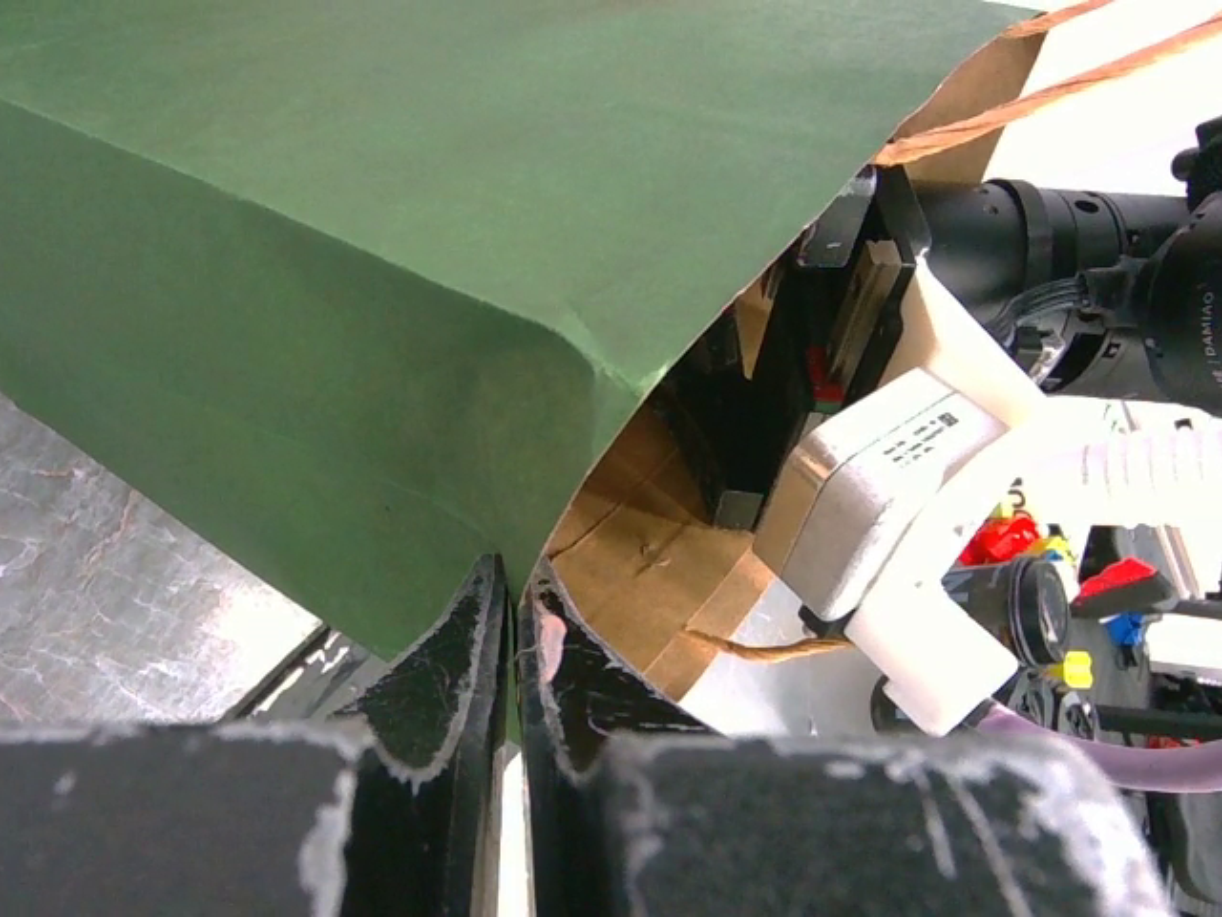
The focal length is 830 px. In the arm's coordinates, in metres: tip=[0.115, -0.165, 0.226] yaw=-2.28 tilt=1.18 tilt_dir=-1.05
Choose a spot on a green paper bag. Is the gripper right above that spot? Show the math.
Green paper bag: pixel (331, 243)
Where the gripper would land: (156, 587)
Gap right in the picture: about -0.040 m, ignoring height (the point only appears right of the landing spot because of the viewpoint)
Gap up in the picture: about 0.047 m
Picture right, in the arm's axes = (cos(yaw), sin(yaw)) = (cos(-2.28), sin(-2.28)) = (-0.651, -0.759)
Picture up, in the arm's axes = (-sin(yaw), cos(yaw)) = (0.759, -0.651)
Move = gap right * picture right + gap up * picture up = -0.040 * (-0.651, -0.759) + 0.047 * (0.759, -0.651) = (0.062, 0.000) m
Target = tip + move = (0.115, -0.165) + (0.062, 0.000) = (0.177, -0.165) m
Distance to move = sqrt(0.062^2 + 0.000^2) = 0.062 m
Lined up (within 0.02 m)? 0.062 >= 0.02, so no
